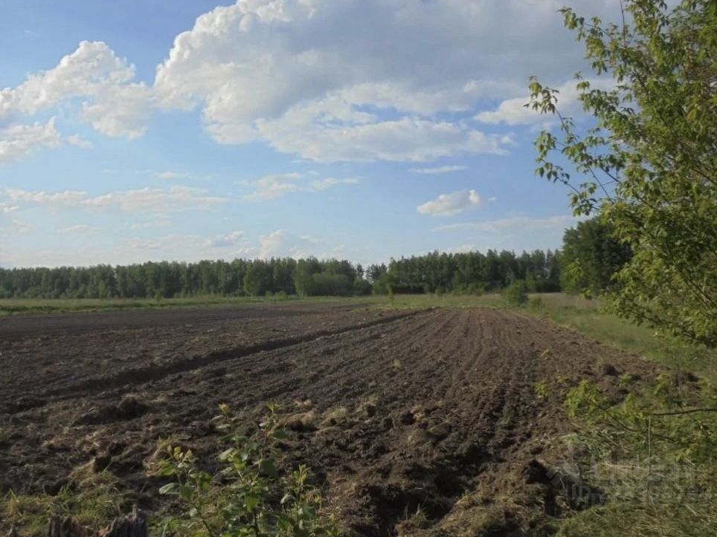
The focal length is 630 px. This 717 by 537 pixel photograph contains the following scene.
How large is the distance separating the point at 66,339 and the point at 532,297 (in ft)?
131

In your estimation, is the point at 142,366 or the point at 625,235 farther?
the point at 142,366

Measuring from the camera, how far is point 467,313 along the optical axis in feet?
171

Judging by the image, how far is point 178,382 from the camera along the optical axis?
14758 mm

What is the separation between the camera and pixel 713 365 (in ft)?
33.0

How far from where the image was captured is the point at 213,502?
6107 mm

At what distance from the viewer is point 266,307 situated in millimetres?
72075

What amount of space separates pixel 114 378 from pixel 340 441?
8.44 metres

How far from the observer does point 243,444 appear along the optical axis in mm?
4088

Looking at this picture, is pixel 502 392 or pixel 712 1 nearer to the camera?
pixel 712 1

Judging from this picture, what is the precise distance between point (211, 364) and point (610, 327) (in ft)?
61.6

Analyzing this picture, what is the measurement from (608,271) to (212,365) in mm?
13227

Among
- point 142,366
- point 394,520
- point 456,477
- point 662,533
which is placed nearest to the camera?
point 662,533

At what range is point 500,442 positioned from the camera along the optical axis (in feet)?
30.9

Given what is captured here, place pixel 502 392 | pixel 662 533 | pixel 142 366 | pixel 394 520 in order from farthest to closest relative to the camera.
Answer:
pixel 142 366 → pixel 502 392 → pixel 394 520 → pixel 662 533

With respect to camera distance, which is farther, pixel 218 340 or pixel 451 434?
pixel 218 340

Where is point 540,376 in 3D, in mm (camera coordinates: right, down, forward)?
(4694, 2789, 16422)

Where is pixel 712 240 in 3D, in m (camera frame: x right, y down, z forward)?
(2.39, -0.19, 4.32)

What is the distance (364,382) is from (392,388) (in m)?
1.07

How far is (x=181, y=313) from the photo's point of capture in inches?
2188

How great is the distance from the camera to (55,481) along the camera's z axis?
7011mm

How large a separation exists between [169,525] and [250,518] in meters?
2.32

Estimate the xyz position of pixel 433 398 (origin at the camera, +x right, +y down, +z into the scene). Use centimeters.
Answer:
(152, 265, 1285)
